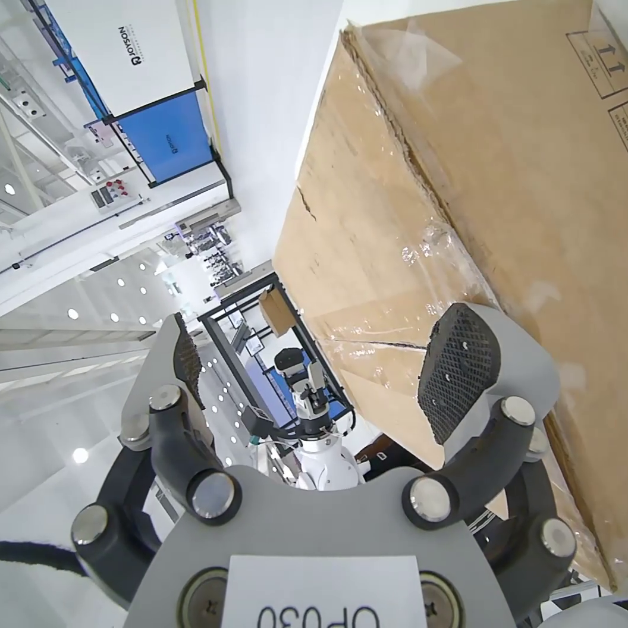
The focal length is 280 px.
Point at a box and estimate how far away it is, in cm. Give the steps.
Pixel: (275, 310)
Edge pixels: (264, 291), (286, 330)
Size in pixels = √((286 − 264)² + (330 − 291)²) = 45 px
True size ≈ 21.4 cm
Distance = focal length × true size ÷ size in pixels = 280 × 21.4 ÷ 45 = 133.2 cm
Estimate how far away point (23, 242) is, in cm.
290.3
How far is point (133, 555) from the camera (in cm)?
5.6
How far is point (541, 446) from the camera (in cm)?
7.3
